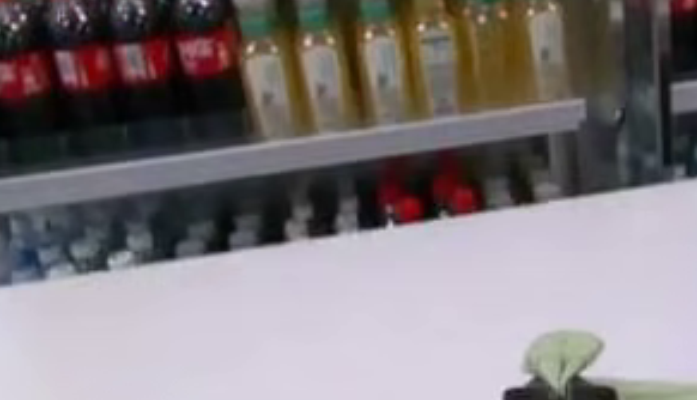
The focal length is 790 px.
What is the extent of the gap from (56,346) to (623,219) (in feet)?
1.069

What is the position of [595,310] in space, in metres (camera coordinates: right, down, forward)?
(0.123, 0.055, 0.380)

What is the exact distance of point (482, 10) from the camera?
1.011 m

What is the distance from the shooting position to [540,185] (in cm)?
114.2

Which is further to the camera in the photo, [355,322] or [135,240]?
[135,240]

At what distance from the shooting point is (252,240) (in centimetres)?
116.2

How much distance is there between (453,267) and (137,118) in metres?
0.693

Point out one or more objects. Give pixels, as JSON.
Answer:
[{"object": "green tuft", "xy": [564, 358]}]

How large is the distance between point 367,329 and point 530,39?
70.5cm

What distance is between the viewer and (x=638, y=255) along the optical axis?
42.5 cm

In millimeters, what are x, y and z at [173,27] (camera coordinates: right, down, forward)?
(-204, -208, 1018)

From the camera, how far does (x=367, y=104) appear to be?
104.7 cm

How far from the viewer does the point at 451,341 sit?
1.244 ft

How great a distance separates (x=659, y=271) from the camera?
0.403 metres

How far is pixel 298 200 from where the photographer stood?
1260 millimetres

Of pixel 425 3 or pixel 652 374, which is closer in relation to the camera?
pixel 652 374

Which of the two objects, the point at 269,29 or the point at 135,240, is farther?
the point at 135,240

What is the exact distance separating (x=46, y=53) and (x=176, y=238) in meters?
0.316
